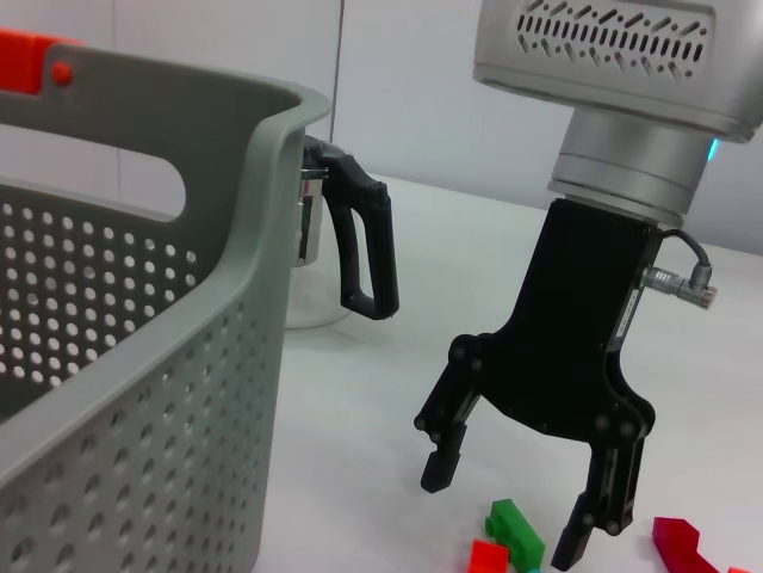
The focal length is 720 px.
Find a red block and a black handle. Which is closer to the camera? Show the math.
Red block: at (485, 554), depth ≈ 31.0 cm
Black handle: at (351, 191), depth ≈ 45.0 cm
Depths: 31.0 < 45.0
Closer to the camera: red block
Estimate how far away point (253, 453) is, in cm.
25.5
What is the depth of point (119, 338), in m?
0.325
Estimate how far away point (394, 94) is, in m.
0.839
